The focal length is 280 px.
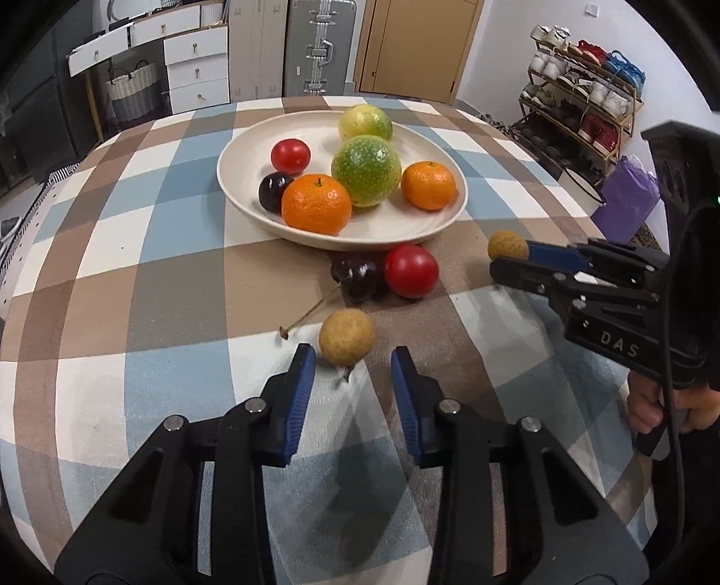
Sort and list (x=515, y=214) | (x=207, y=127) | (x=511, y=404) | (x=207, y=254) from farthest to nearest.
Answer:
(x=207, y=127)
(x=515, y=214)
(x=207, y=254)
(x=511, y=404)

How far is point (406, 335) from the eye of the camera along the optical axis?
0.15m

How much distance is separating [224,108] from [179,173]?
181mm

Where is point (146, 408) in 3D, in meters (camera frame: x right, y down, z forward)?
(-0.105, 0.065, 0.101)

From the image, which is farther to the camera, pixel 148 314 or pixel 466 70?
pixel 466 70

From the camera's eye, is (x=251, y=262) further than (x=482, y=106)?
No

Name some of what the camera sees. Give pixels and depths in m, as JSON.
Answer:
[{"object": "dark cherry", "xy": [358, 276], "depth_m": 0.143}, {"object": "cream plate", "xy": [252, 135], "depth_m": 0.221}, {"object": "red tomato", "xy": [411, 271], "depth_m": 0.143}]

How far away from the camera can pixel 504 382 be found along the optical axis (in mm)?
137

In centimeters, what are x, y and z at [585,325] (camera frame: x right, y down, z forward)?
(10.0, 1.8, 8.6)

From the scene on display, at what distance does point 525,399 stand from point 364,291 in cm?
11.8

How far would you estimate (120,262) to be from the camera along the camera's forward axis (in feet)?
0.49

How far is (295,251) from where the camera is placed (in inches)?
6.87

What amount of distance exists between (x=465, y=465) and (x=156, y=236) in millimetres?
221

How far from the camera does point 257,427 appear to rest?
0.07 meters

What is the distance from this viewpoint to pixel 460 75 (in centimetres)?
208.2

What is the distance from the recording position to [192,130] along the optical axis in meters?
0.27

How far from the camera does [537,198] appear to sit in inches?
11.08

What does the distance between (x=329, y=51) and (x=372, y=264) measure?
167.3 centimetres
